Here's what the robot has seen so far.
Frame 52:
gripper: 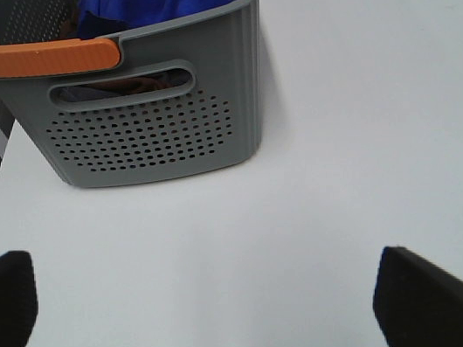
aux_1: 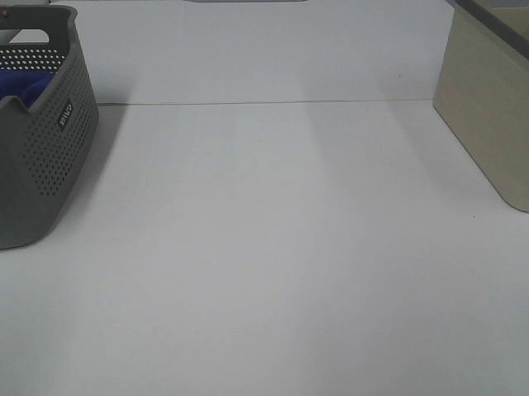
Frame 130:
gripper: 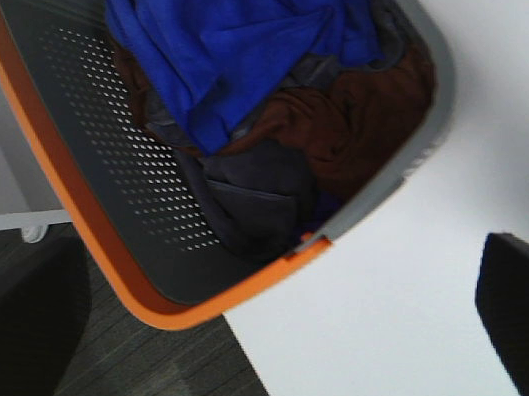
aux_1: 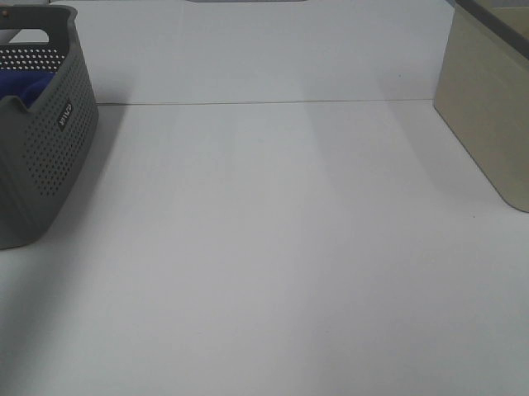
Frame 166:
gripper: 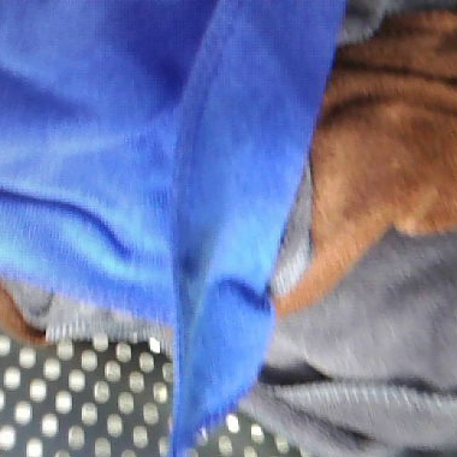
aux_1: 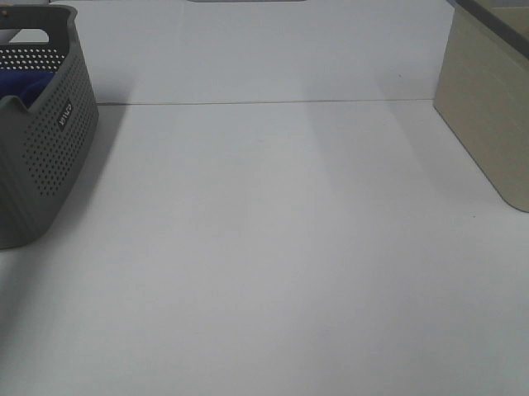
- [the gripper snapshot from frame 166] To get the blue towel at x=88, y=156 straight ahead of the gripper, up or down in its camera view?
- up
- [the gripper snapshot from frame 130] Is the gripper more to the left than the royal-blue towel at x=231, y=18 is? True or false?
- false
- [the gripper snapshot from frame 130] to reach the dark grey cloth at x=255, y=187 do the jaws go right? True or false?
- false
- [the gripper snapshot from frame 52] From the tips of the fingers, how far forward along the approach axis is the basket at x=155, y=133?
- roughly 287 mm
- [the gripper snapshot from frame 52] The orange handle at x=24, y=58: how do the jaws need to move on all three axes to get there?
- left by 130 mm, up by 33 mm, forward by 227 mm
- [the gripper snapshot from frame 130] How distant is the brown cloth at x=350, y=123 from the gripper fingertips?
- roughly 317 mm
